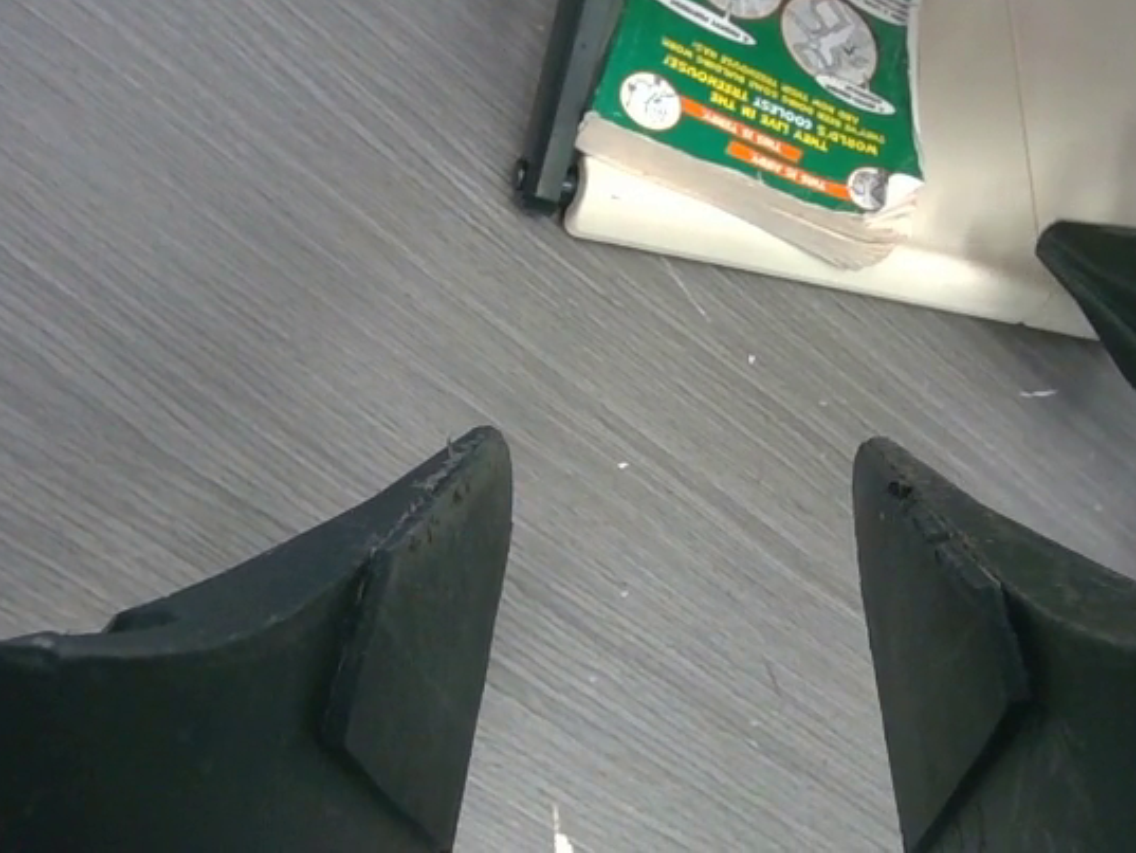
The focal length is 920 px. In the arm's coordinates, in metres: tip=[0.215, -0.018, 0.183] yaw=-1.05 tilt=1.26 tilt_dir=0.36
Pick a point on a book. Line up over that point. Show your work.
Book: pixel (758, 75)
Where the gripper would land: (439, 571)
Error right in the image ≈ 0.088 m
Error up in the image ≈ 0.182 m
Image right, in the arm's axes = (cos(yaw), sin(yaw)) = (cos(-1.05), sin(-1.05)) = (0.498, -0.867)
Image up, in the arm's axes = (-sin(yaw), cos(yaw)) = (0.867, 0.498)
Move = error right × image right + error up × image up = 0.088 × (0.498, -0.867) + 0.182 × (0.867, 0.498) = (0.202, 0.014) m
New position = tip + move = (0.215, -0.018) + (0.202, 0.014) = (0.417, -0.004) m
Length of the move = √(0.202² + 0.014²) = 0.202 m
Lined up before the move (within 0.02 m)? 0.202 ≥ 0.02, so no
